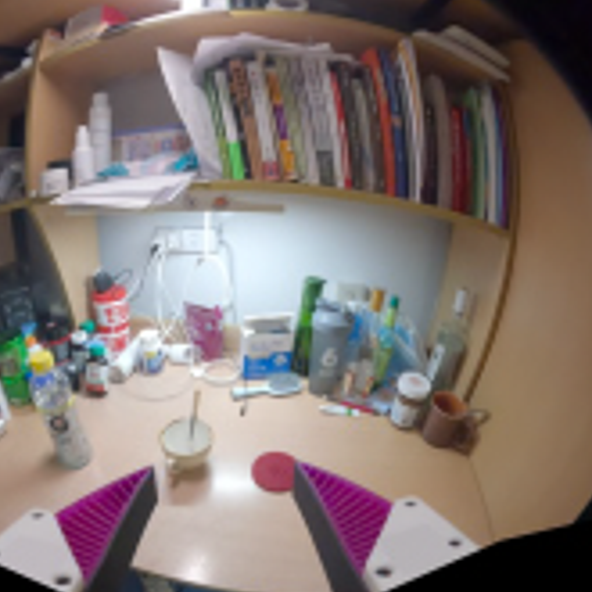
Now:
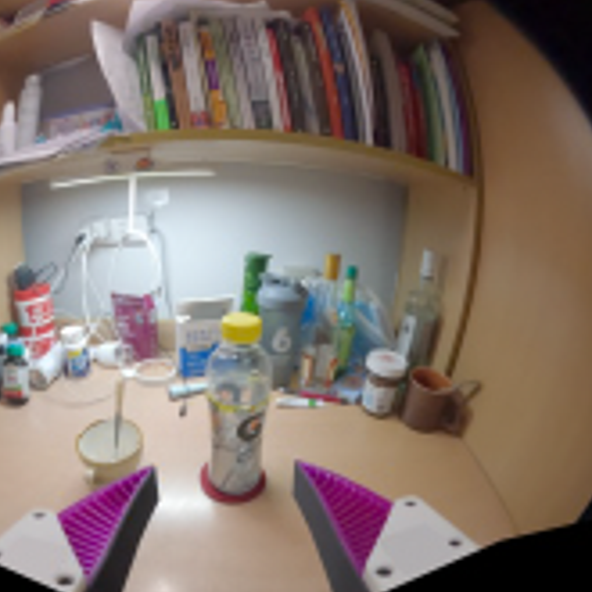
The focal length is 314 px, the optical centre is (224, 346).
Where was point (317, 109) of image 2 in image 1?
[374, 162]
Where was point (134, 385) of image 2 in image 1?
[202, 384]
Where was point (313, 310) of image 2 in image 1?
[359, 330]
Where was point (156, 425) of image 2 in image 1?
[220, 421]
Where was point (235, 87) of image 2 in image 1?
[302, 137]
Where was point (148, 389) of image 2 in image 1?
[214, 388]
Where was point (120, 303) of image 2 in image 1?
[191, 311]
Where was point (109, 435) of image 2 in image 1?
[185, 432]
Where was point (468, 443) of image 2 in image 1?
[473, 462]
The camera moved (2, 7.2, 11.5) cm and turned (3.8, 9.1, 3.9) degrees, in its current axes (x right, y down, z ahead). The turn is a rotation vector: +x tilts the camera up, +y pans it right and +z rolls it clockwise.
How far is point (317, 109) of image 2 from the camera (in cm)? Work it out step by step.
In image 1: (374, 162)
Lens distortion: too large to triangulate
Estimated depth ≈ 37.6 cm
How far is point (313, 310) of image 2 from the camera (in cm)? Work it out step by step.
In image 1: (359, 330)
Lens distortion: too large to triangulate
Estimated depth ≈ 67.1 cm
